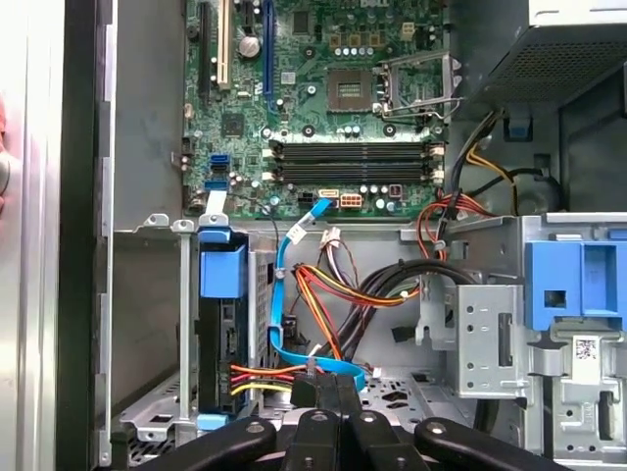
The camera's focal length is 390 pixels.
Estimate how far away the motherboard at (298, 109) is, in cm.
36.1
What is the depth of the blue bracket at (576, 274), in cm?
19.8
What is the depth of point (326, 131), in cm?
36.5
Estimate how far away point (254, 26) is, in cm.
36.9
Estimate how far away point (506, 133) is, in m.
0.36
